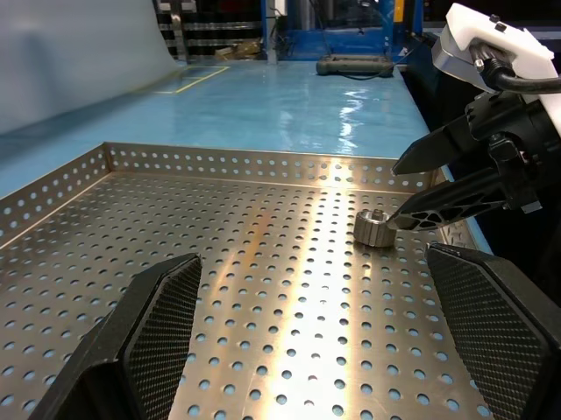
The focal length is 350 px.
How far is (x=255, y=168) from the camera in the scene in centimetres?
38.6

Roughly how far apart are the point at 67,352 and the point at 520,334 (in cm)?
23.4

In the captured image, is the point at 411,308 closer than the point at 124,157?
Yes

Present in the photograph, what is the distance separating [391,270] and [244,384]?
0.446ft

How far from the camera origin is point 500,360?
70mm

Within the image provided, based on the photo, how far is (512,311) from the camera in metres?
0.067

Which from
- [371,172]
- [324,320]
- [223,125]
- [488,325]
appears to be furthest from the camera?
[223,125]

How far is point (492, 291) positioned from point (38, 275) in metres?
0.301

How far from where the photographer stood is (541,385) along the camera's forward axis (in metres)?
0.063

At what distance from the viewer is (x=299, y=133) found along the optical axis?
1.775 ft

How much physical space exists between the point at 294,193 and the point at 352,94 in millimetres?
498

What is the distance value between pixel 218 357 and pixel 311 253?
114 millimetres

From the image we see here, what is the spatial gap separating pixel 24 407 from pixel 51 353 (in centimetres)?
3.2

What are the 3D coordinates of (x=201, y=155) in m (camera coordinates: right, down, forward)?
(-0.091, -0.064, 0.393)

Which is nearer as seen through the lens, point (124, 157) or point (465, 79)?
point (465, 79)

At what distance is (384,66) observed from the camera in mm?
941

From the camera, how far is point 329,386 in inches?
7.32

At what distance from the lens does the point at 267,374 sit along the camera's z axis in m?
0.191

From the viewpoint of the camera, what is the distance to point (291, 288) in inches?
9.73

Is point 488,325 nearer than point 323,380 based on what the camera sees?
Yes

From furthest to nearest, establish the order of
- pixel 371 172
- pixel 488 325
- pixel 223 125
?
pixel 223 125 → pixel 371 172 → pixel 488 325

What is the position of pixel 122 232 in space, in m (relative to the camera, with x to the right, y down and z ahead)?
(-0.143, 0.019, 0.309)

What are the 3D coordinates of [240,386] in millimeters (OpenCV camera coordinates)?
(-22, 95, 185)
